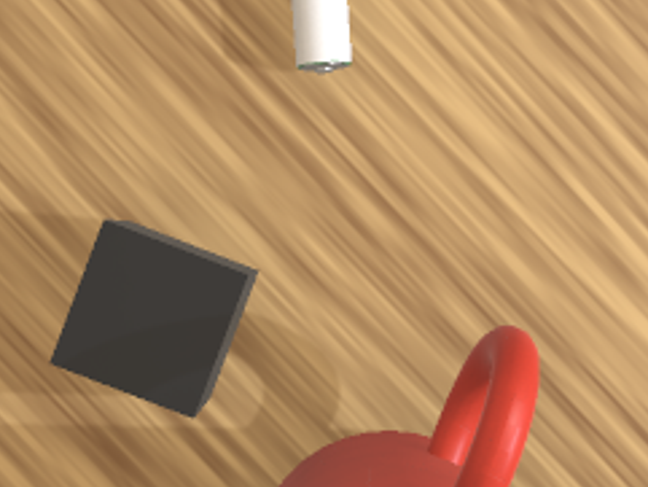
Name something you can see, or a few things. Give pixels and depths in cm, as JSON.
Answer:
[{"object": "cube", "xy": [154, 316], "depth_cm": 28.3}]

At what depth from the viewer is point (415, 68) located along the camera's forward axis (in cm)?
31.9

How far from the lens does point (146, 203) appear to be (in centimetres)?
32.0

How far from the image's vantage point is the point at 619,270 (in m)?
0.318

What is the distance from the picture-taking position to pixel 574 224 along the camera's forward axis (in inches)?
12.53
